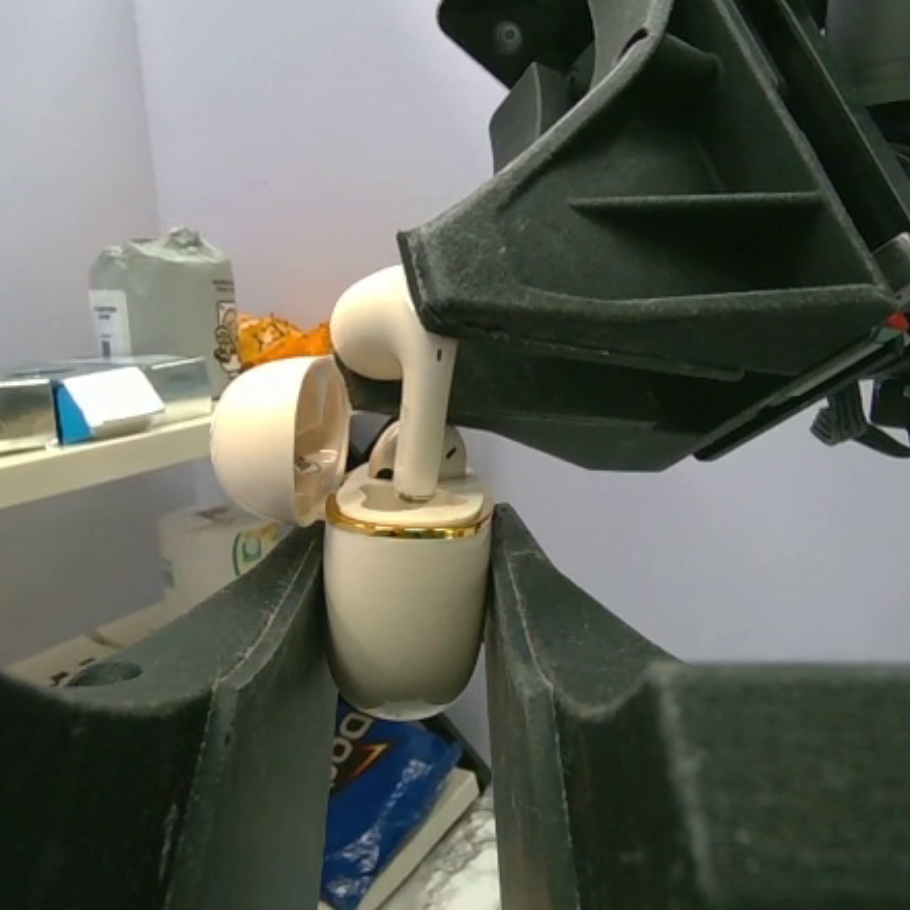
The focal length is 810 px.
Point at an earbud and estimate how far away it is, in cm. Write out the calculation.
Pixel: (382, 340)
Edge pixels: (365, 277), (440, 451)
Span in pixels = √((440 − 365)² + (451 − 277)²) = 189 px
Real span ≈ 2.5 cm
Depth = focal length × real span ÷ span in pixels = 810 × 2.5 ÷ 189 = 10.7 cm
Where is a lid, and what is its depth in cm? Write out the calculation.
Pixel: (280, 434)
Edge pixels: (281, 361), (281, 521)
Span in pixels = 521 − 361 = 160 px
Real span ≈ 2.1 cm
Depth = focal length × real span ÷ span in pixels = 810 × 2.1 ÷ 160 = 10.6 cm
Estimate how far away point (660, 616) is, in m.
0.769
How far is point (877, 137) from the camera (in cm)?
15.4
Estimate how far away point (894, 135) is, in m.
0.210
